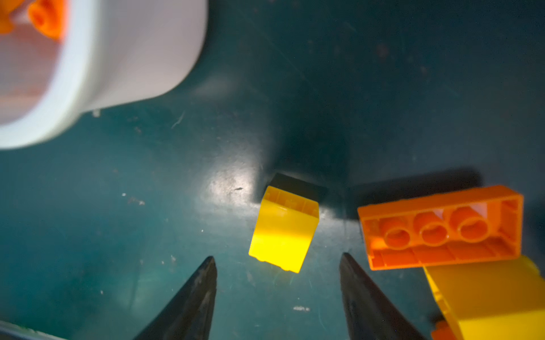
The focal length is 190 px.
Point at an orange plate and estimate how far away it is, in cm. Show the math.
Location: (460, 227)
Edge pixels: (439, 194), (446, 264)
Size in pixels = sqrt((446 - 439)**2 + (264 - 194)**2) = 70 px
Actual size ~ 3.3 cm
Distance from the camera = focal length * actual size / size in pixels = 190 * 3.3 / 70 = 9.0 cm
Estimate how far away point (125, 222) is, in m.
0.146
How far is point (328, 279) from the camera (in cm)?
12.6
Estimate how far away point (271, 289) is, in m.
0.138
